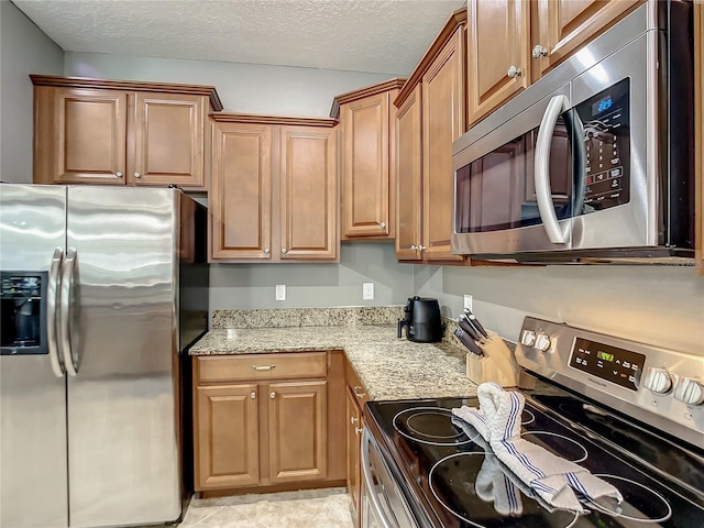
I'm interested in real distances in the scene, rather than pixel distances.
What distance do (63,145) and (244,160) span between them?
1.01 meters

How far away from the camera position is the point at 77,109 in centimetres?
234

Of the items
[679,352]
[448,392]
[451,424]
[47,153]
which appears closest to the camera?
[679,352]

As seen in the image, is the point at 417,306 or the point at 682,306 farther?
the point at 417,306

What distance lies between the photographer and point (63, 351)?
1.88m

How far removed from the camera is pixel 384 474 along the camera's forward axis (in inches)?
42.1

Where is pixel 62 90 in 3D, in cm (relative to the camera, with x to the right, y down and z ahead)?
(-167, -100, 233)

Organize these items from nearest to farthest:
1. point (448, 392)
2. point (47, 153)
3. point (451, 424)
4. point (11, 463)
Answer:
1. point (451, 424)
2. point (448, 392)
3. point (11, 463)
4. point (47, 153)

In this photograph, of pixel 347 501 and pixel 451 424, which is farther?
pixel 347 501

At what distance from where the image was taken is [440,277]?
8.28ft

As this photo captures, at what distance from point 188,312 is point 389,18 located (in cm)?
197

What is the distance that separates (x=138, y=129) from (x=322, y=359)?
5.68 ft

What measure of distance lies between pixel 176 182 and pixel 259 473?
175 centimetres

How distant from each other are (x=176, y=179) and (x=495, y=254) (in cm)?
197

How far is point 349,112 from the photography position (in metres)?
2.49

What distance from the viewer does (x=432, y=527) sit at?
73cm

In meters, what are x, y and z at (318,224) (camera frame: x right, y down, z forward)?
(-0.22, -0.25, 2.59)

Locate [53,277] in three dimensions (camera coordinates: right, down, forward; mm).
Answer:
(-1363, 63, 1840)

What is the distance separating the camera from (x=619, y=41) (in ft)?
2.33

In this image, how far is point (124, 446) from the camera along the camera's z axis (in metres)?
1.99

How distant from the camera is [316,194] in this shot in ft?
8.52

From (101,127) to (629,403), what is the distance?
2777mm

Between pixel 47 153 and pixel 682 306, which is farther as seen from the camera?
pixel 47 153
